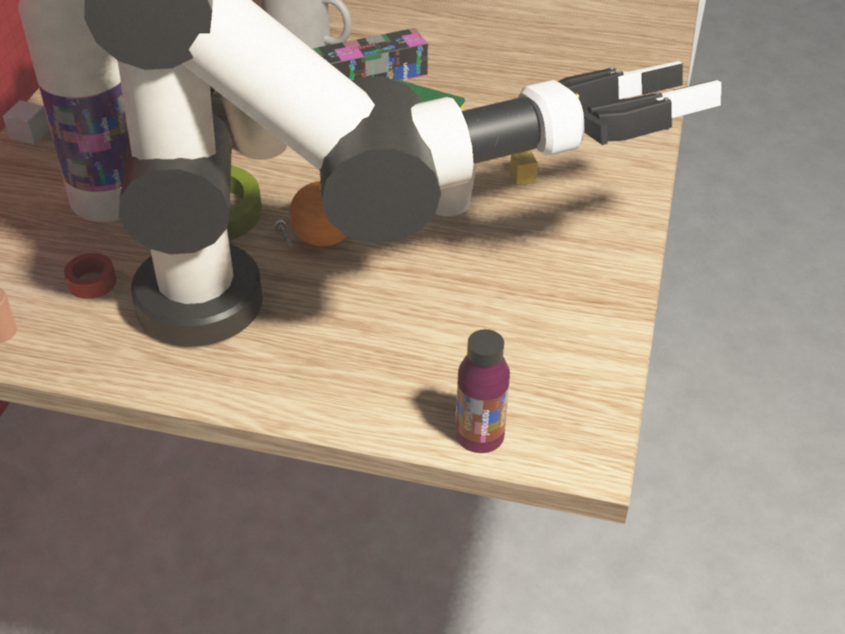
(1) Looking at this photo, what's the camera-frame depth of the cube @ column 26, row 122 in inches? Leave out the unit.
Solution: 50.9
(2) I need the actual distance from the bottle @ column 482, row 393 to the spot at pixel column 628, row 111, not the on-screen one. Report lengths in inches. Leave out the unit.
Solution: 10.1
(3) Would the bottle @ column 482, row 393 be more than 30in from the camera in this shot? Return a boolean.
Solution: true
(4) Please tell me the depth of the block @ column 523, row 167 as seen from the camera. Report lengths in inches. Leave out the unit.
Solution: 49.2
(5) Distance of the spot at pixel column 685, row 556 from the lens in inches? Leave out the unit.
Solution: 71.3
